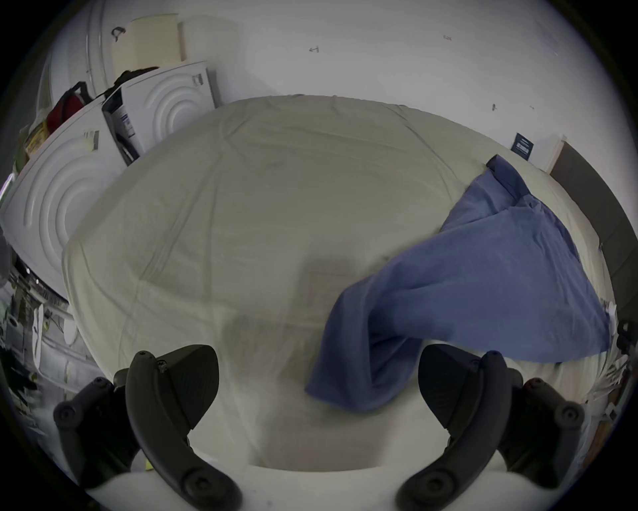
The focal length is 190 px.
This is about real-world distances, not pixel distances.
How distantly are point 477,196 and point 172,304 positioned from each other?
0.415 meters

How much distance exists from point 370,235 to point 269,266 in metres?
0.101

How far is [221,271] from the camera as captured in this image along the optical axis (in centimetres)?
16.1

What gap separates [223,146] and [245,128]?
0.363 ft

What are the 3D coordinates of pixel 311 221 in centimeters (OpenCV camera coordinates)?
(-0.8, -3.6, 19.2)

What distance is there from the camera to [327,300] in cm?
14.7

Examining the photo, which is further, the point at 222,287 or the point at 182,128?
the point at 182,128

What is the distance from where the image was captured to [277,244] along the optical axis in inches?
6.98

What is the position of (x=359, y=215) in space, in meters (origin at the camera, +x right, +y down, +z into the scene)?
(0.043, -0.043, 0.196)

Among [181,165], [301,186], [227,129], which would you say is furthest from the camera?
[227,129]

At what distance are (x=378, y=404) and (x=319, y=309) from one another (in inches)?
3.25

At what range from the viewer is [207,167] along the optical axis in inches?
10.76

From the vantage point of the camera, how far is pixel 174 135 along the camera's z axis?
452 millimetres

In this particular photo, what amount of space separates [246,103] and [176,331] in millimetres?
924

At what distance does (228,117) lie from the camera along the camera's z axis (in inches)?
18.74

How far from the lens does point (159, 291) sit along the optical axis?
0.146 meters

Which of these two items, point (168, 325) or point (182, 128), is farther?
point (182, 128)

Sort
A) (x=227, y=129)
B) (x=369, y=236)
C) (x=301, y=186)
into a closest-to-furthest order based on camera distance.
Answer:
(x=369, y=236) → (x=301, y=186) → (x=227, y=129)

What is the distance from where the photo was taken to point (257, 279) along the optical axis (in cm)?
15.7

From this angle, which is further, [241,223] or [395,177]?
[395,177]

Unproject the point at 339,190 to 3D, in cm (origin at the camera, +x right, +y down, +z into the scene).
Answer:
(2.5, -8.0, 22.0)

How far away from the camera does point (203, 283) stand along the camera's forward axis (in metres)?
0.154

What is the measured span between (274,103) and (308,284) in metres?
0.738
